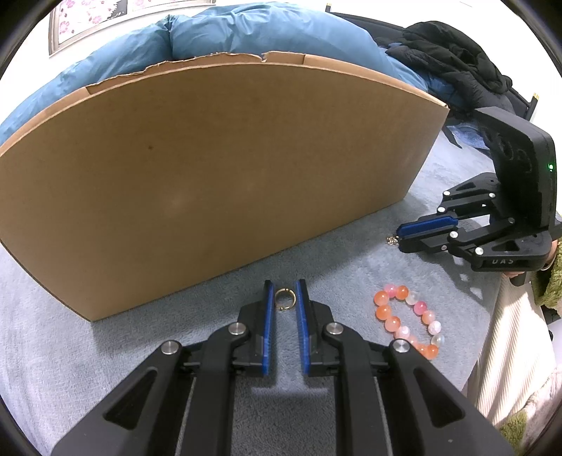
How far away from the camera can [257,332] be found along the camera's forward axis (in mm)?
78

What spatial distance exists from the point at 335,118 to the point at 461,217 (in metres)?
0.163

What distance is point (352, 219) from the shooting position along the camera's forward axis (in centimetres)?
16.3

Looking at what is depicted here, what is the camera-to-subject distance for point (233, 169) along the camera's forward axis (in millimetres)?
73

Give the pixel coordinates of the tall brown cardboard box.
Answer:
(225, 175)

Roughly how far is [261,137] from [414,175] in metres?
0.164

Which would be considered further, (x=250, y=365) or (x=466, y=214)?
(x=466, y=214)

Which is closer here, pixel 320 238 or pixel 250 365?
pixel 250 365

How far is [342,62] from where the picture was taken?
0.600 ft

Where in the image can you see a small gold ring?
(285, 299)

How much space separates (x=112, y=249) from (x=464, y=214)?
248 millimetres

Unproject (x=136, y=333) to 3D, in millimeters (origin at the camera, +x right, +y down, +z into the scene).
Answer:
(-82, 54, 93)

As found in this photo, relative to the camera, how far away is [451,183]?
0.856ft

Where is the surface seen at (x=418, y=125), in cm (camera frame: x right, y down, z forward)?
(9.0, -7.4, 10.8)

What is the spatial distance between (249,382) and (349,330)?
0.184 ft

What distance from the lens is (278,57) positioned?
0.211 metres

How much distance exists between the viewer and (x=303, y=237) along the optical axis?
5.55 inches

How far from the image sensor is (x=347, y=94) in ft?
0.222

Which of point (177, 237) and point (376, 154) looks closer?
point (177, 237)
